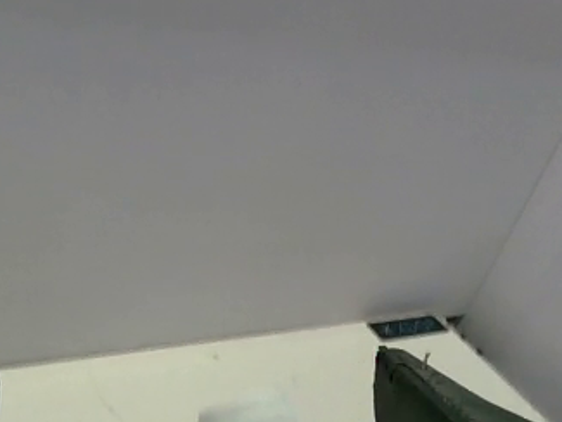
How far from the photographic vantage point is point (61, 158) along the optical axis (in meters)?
0.497

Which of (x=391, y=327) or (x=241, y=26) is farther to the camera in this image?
(x=391, y=327)

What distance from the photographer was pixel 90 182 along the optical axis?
52.1 centimetres

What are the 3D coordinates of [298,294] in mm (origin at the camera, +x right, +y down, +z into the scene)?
(17, 89, 713)

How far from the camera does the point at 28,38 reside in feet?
1.457

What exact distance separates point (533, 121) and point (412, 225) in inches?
6.55

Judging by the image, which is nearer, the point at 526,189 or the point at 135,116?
the point at 135,116

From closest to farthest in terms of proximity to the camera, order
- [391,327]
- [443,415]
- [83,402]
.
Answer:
[443,415]
[83,402]
[391,327]

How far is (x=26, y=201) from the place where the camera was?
50.0cm

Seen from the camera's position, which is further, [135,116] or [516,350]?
[516,350]

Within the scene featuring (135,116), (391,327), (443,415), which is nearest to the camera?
(443,415)

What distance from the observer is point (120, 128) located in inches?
20.10

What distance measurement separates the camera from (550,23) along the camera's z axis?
27.33 inches

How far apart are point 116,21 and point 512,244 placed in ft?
1.875

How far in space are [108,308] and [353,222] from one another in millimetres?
262

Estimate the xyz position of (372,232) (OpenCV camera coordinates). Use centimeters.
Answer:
(9.4, 2.4, 72.4)

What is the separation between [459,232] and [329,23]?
0.338 m

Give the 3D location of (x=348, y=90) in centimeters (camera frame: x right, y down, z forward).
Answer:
(5.6, -10.2, 60.8)

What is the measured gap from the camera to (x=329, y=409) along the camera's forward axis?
648 mm

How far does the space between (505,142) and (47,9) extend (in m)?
0.504

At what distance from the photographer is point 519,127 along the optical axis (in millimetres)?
756

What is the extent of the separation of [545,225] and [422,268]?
0.486 ft

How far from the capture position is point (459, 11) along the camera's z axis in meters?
0.627
